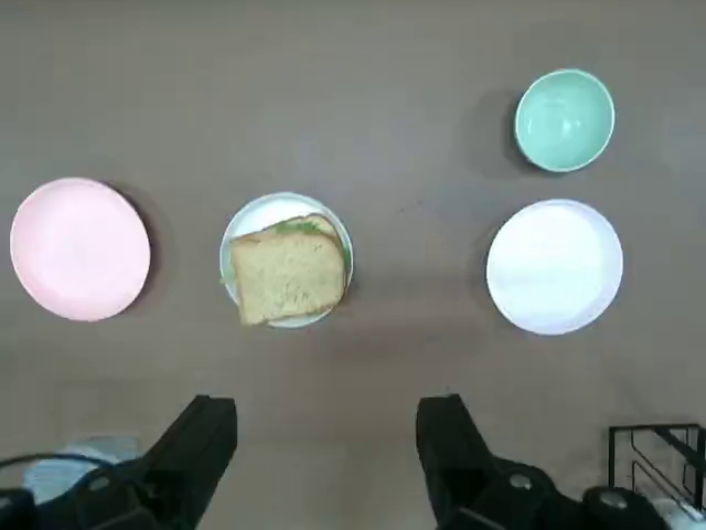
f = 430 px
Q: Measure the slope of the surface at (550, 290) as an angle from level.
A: Roughly 1 deg.
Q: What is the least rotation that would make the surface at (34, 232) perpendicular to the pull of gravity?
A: Roughly 35 deg.
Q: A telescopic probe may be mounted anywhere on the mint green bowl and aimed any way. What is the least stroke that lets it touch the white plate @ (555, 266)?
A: Roughly 0.038 meters.
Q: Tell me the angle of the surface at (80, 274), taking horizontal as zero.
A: Roughly 2 deg.
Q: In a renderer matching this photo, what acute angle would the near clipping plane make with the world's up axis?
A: Roughly 82 deg.
